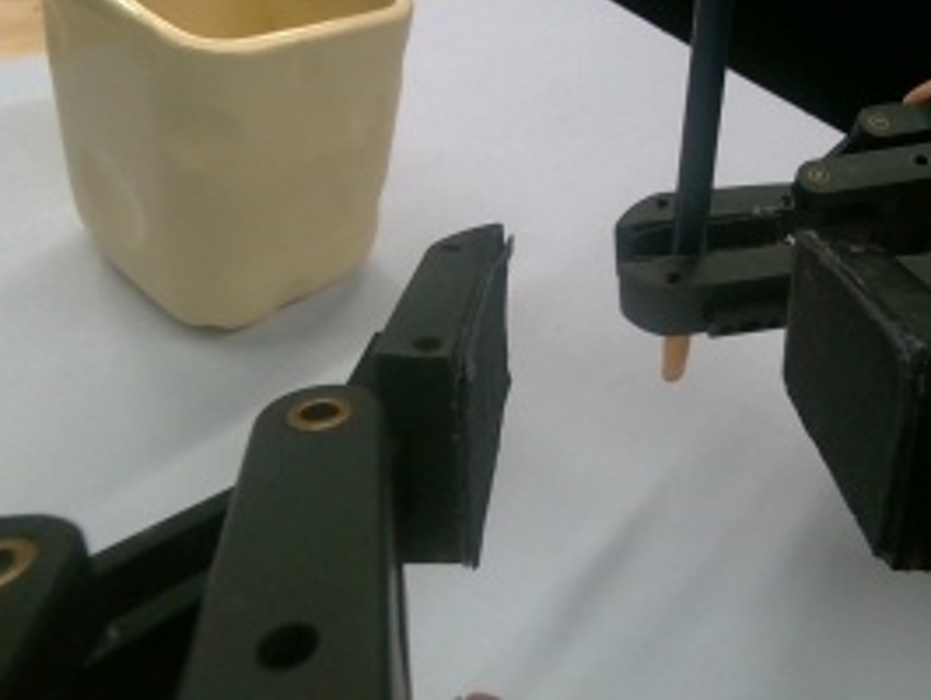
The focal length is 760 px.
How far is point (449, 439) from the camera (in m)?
0.078
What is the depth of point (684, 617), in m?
0.234
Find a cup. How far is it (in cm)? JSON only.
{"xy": [246, 145], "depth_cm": 20.8}
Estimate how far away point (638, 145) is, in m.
0.438
